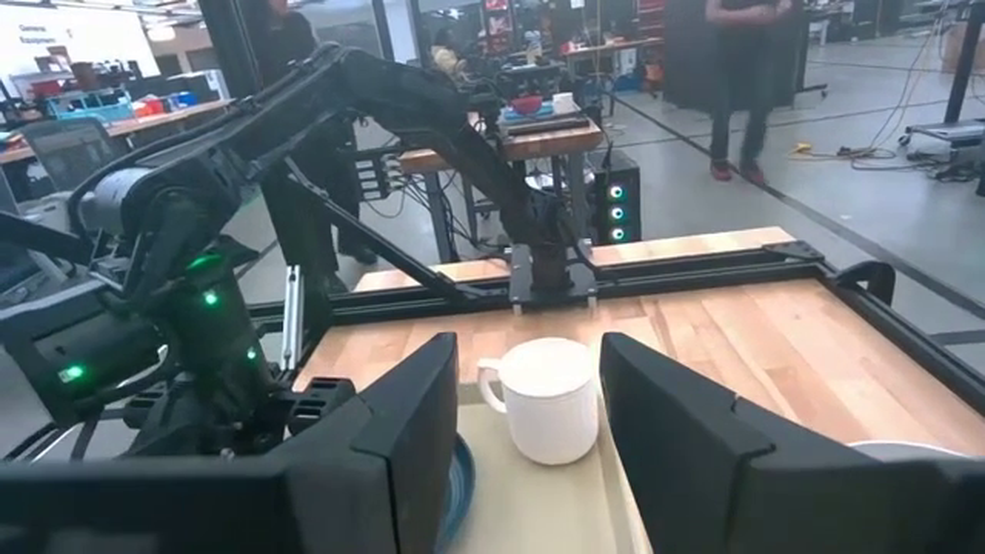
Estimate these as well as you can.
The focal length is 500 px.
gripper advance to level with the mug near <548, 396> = 26.2cm
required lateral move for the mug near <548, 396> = Right
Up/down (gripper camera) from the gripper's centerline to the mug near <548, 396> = Down
